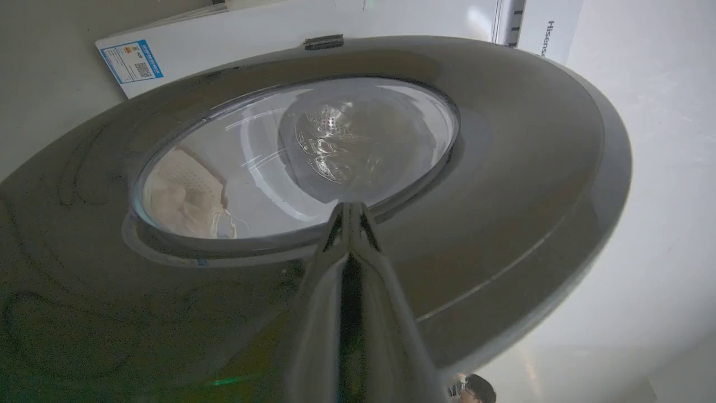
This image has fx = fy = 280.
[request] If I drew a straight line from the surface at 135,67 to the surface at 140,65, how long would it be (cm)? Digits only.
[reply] 1.6
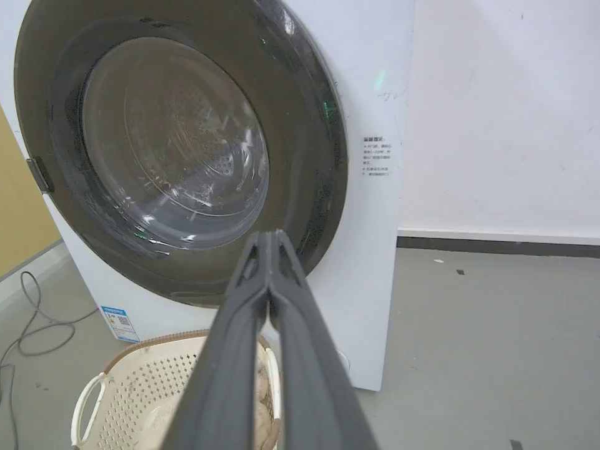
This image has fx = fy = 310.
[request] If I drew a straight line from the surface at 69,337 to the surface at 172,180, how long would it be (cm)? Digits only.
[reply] 62.2
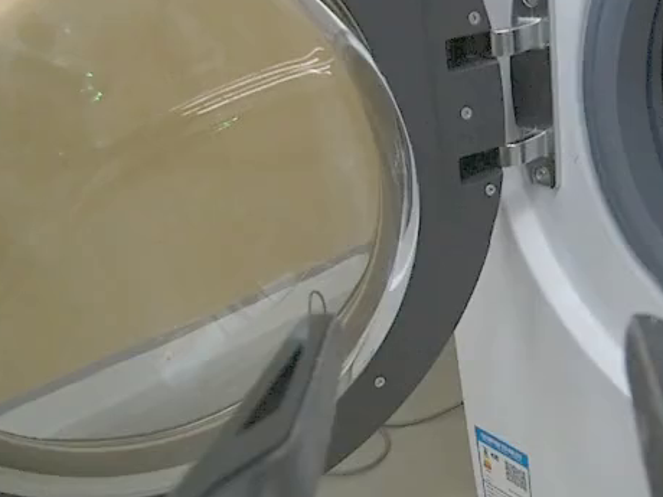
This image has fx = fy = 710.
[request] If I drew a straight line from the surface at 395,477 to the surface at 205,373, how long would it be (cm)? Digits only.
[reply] 50.2
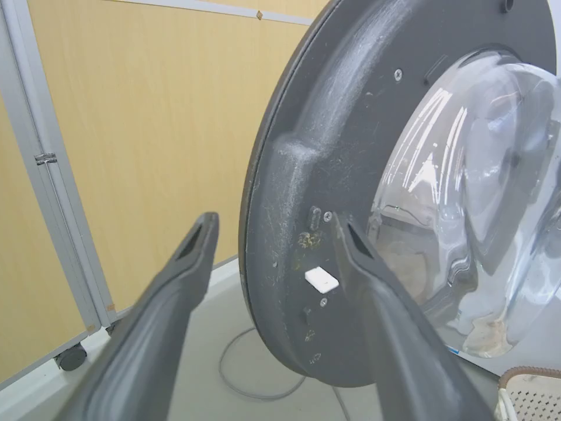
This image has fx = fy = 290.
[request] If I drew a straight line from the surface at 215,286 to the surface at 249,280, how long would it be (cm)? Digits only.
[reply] 80.5
